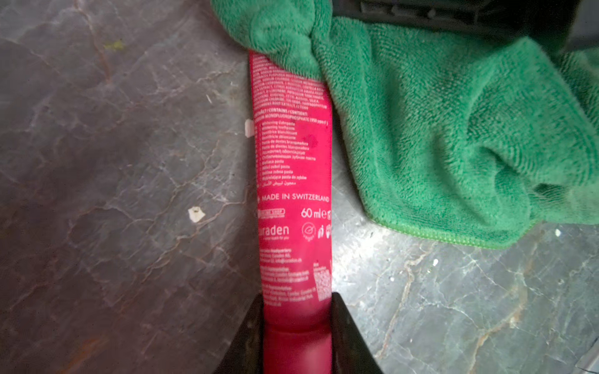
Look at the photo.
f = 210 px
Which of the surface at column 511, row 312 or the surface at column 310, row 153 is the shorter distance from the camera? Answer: The surface at column 310, row 153.
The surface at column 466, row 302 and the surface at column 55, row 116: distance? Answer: Roughly 23.5 cm.
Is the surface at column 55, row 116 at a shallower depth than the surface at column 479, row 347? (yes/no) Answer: Yes.
